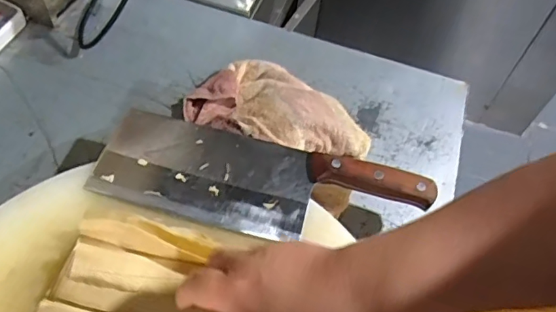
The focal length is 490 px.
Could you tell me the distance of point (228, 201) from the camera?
46.5 centimetres

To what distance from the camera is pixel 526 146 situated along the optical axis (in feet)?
5.285

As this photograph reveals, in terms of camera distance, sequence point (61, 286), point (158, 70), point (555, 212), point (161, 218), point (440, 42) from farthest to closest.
1. point (440, 42)
2. point (158, 70)
3. point (161, 218)
4. point (61, 286)
5. point (555, 212)

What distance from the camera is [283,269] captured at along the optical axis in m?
0.324

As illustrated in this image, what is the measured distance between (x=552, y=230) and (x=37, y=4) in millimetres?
611

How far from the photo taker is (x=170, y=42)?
0.667m

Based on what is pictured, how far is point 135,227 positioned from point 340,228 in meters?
0.185

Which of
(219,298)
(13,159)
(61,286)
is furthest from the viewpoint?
(13,159)

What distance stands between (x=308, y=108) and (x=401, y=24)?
1.280m

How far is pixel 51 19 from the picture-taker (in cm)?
62.4

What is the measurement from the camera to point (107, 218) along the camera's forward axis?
417 mm

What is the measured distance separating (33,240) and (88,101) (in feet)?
0.656

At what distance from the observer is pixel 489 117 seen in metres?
1.598

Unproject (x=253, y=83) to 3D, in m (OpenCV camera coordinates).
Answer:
(-0.030, -0.089, 0.587)

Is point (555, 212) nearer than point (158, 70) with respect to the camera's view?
Yes

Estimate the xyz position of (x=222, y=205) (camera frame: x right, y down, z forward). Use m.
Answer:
(-0.052, 0.046, 0.462)

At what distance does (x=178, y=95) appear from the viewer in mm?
591

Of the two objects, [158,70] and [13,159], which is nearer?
[13,159]

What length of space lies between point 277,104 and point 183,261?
0.208 meters

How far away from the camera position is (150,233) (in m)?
0.410

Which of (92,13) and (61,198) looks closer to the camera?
(61,198)

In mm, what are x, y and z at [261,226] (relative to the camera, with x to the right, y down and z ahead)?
(-15, 64, 458)

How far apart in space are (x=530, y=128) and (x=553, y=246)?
1.509 m
